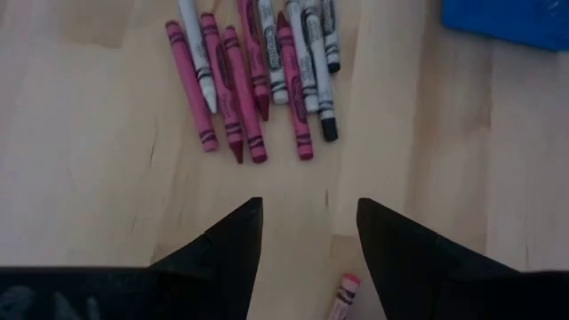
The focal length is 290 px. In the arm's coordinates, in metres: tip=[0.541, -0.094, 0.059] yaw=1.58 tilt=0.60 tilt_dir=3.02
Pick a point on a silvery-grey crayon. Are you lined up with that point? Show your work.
Silvery-grey crayon: at (308, 69)
Going straight down, the gripper lands at: (297, 219)
Offset right in the image ~ 0.006 m
Offset up in the image ~ 0.085 m
Image right, in the arm's axes = (cos(yaw), sin(yaw)) = (cos(1.58), sin(1.58)) = (-0.009, 1.000)
Image up, in the arm's axes = (-sin(yaw), cos(yaw)) = (-1.000, -0.009)
Move = offset right * image right + offset up * image up = 0.006 * (-0.009, 1.000) + 0.085 * (-1.000, -0.009) = (-0.085, 0.005) m
New position = tip + move = (0.541, -0.094) + (-0.085, 0.005) = (0.456, -0.089) m
Distance to move = sqrt((-0.085)**2 + 0.005**2) = 0.085 m
Lined up (within 0.02 m)? 0.085 >= 0.02, so no
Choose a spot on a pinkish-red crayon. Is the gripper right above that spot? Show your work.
Pinkish-red crayon: at (200, 111)
Going straight down, the gripper lands at: (297, 219)
Offset right in the image ~ -0.054 m
Offset up in the image ~ 0.059 m
Image right, in the arm's axes = (cos(yaw), sin(yaw)) = (cos(1.58), sin(1.58)) = (-0.009, 1.000)
Image up, in the arm's axes = (-sin(yaw), cos(yaw)) = (-1.000, -0.009)
Move = offset right * image right + offset up * image up = -0.054 * (-0.009, 1.000) + 0.059 * (-1.000, -0.009) = (-0.059, -0.055) m
New position = tip + move = (0.541, -0.094) + (-0.059, -0.055) = (0.482, -0.149) m
Distance to move = sqrt((-0.059)**2 + (-0.055)**2) = 0.081 m
Lined up (within 0.02 m)? 0.081 >= 0.02, so no
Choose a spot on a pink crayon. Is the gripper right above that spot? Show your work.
Pink crayon: at (285, 32)
Going straight down, the gripper lands at: (297, 219)
Offset right in the image ~ -0.007 m
Offset up in the image ~ 0.108 m
Image right, in the arm's axes = (cos(yaw), sin(yaw)) = (cos(1.58), sin(1.58)) = (-0.009, 1.000)
Image up, in the arm's axes = (-sin(yaw), cos(yaw)) = (-1.000, -0.009)
Move = offset right * image right + offset up * image up = -0.007 * (-0.009, 1.000) + 0.108 * (-1.000, -0.009) = (-0.108, -0.008) m
New position = tip + move = (0.541, -0.094) + (-0.108, -0.008) = (0.433, -0.102) m
Distance to move = sqrt((-0.108)**2 + (-0.008)**2) = 0.108 m
Lined up (within 0.02 m)? 0.108 >= 0.02, so no
